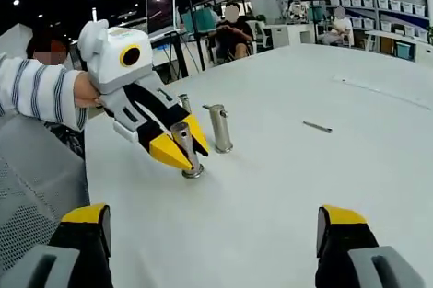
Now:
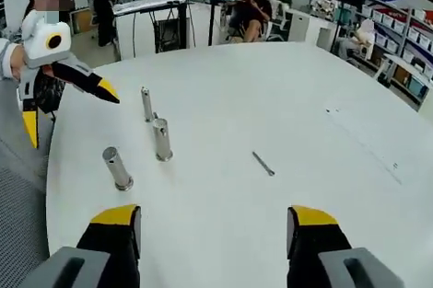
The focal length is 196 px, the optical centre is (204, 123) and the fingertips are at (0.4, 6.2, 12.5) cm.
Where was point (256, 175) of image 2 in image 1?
[316, 137]
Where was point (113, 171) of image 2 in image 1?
[186, 147]
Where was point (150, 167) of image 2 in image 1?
[215, 158]
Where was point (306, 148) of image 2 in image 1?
[342, 107]
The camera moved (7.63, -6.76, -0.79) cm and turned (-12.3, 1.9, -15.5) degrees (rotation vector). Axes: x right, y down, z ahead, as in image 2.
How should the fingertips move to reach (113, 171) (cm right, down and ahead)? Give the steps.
Match in image 1: (186, 147)
Lens distortion: too large to triangulate
Estimated depth ≈ 21.3 cm
Right of the camera ≈ -10.9 cm
Down from the camera ≈ 5.8 cm
Offset = (right, down, depth) − fingertips = (-10.9, 5.8, 21.3) − (0.4, 6.2, 12.5) = (-11.3, -0.4, 8.8) cm
Between the fingers? no
